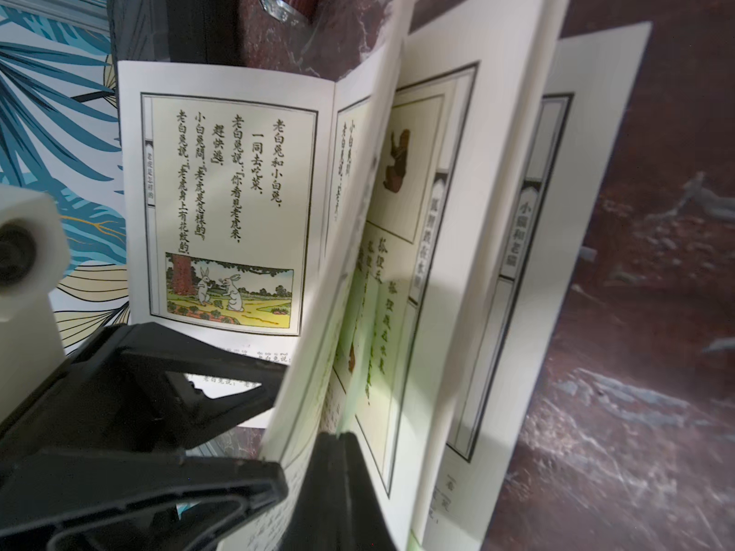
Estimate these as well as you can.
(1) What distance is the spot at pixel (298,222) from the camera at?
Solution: 19.8 centimeters
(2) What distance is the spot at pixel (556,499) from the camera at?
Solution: 13.9 centimeters
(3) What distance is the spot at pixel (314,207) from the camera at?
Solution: 19.8 centimeters
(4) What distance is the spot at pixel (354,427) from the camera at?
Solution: 15.3 centimeters
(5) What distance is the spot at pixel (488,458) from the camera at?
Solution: 15.8 centimeters
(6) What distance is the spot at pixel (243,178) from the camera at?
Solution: 18.2 centimeters
